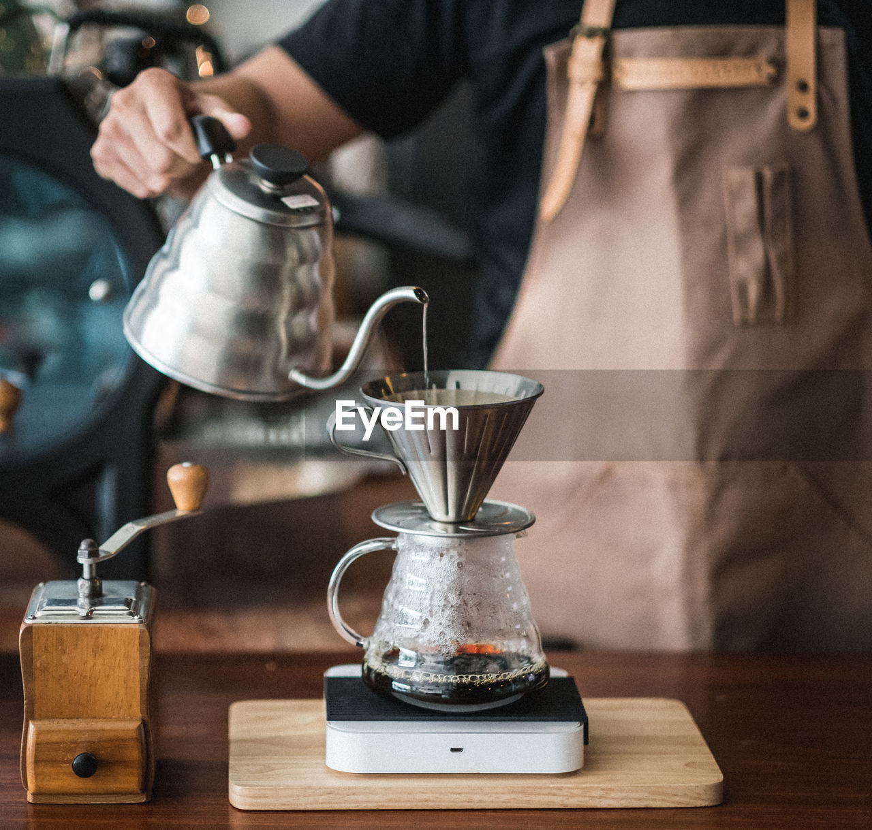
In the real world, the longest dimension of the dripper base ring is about 10.3cm.
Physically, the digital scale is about 16.2cm in length.
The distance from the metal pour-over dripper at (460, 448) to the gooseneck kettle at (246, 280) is 16.7cm.
